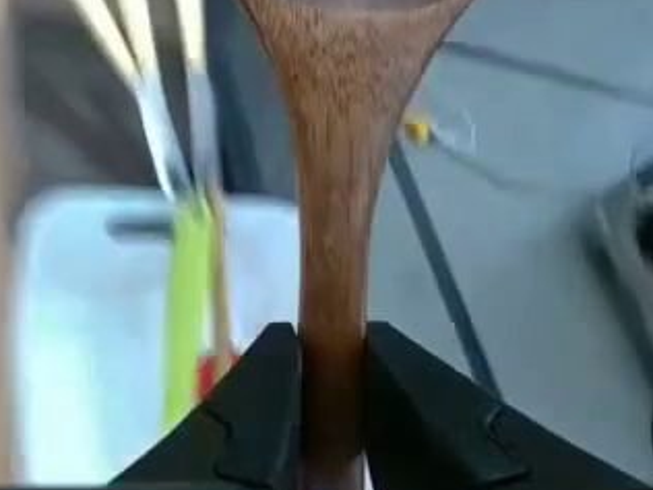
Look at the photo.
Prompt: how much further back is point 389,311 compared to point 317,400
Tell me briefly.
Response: Point 389,311 is more remote from the camera than point 317,400 by 154.5 cm.

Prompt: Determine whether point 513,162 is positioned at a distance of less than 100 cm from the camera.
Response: nope

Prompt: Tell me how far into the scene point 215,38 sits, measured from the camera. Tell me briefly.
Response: From the viewpoint of this photo, point 215,38 is 36.1 cm away.

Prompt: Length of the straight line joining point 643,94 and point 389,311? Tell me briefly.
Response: The direct distance between point 643,94 and point 389,311 works out to 212.3 cm.

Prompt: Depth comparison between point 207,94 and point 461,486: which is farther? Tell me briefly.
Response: As for point 207,94 and point 461,486, the farther away is point 207,94.

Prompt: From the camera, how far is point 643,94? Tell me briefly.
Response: Along the camera's viewing axis, point 643,94 is 313.2 cm out.

